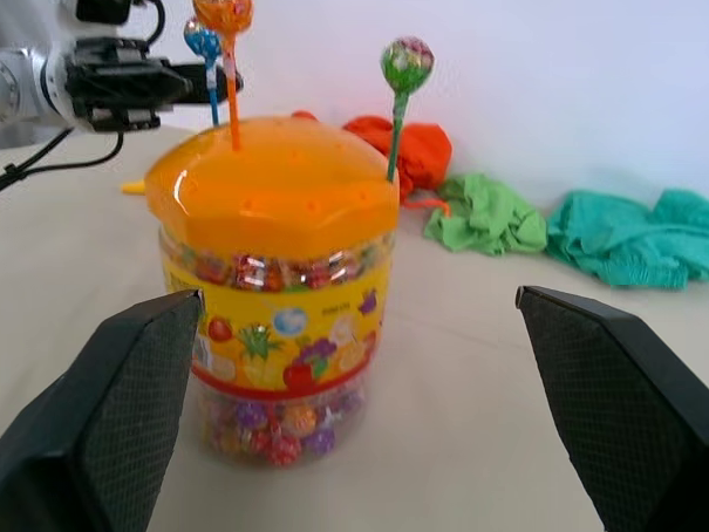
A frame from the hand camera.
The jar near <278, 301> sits 234mm from the camera.
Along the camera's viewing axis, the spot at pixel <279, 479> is 317mm out.
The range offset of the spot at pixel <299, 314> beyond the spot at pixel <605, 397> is 168mm.
